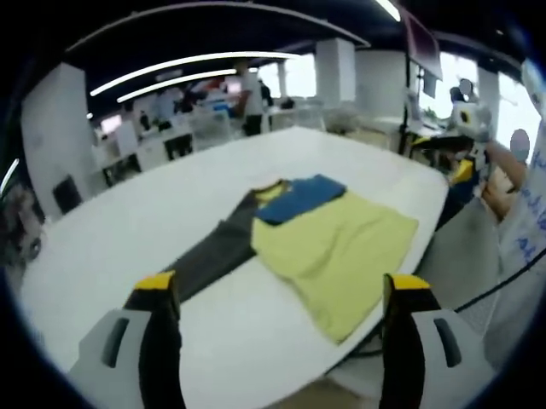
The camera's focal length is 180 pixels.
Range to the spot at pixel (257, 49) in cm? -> 411.5 cm
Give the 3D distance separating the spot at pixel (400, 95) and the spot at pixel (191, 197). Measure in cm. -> 516.0 cm
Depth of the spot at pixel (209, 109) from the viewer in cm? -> 209.6 cm
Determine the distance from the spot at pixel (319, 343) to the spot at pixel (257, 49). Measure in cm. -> 624.6 cm
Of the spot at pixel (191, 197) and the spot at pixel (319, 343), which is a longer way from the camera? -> The spot at pixel (191, 197)
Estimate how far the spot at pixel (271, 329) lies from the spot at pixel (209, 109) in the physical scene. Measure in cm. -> 252.3 cm
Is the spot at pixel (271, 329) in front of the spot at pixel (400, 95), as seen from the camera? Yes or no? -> Yes
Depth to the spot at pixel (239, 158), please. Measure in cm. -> 86.7 cm
